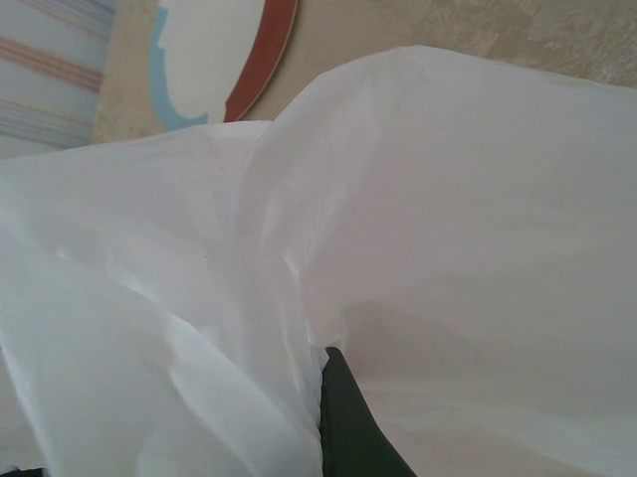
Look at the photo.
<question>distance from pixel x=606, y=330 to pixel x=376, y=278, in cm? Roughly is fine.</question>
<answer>13 centimetres.</answer>
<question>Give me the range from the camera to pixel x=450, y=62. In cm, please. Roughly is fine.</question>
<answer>26 centimetres.</answer>
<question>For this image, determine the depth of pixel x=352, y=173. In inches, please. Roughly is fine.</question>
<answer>11 inches.</answer>
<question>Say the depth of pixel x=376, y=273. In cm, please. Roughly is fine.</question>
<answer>26 centimetres.</answer>
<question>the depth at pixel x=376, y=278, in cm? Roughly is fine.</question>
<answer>26 centimetres.</answer>
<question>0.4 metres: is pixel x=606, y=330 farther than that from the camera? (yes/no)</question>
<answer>No.</answer>
